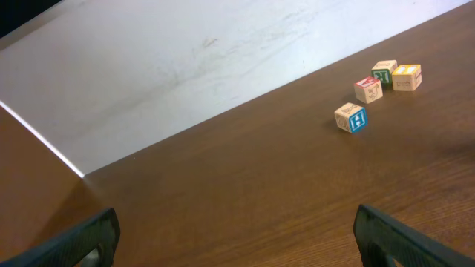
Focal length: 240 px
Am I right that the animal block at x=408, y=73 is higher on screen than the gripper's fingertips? Yes.
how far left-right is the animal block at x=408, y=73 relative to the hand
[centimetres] It comes to 26.0 centimetres right.
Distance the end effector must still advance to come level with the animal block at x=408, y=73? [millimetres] Roughly 298 millimetres ahead of the tips.
